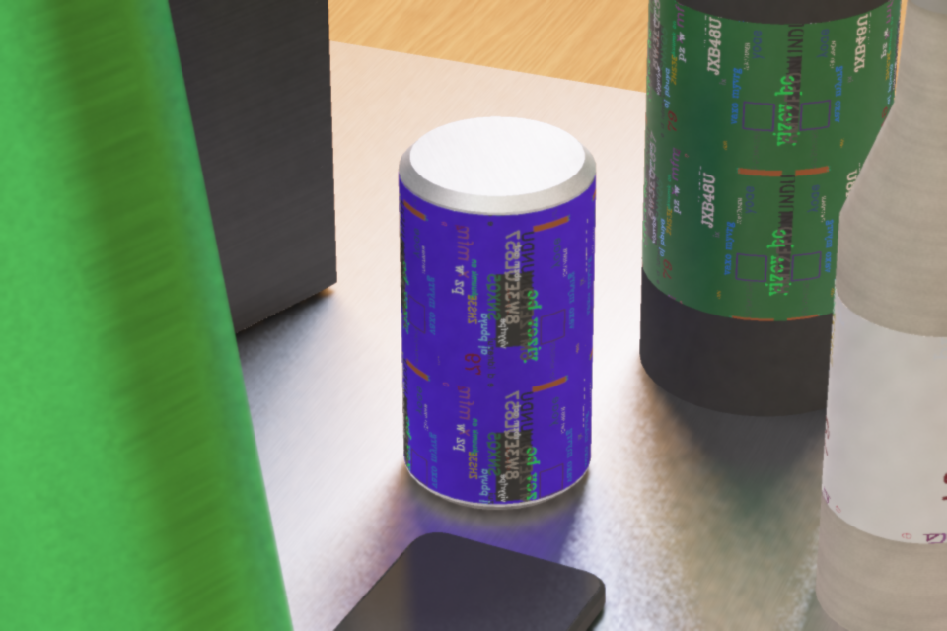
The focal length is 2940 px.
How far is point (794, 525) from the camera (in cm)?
100.2
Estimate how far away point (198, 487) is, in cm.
45.6
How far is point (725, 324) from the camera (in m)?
1.047
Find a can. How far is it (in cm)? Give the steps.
Pixel: (497, 311)
Edges: (497, 117), (497, 509)
Size in the image = 509 - 117 = 392 px
Physical size ~ 13.4 cm
Depth = focal length * physical size / size in the image = 2940 * 13.4 / 392 = 100.5 cm
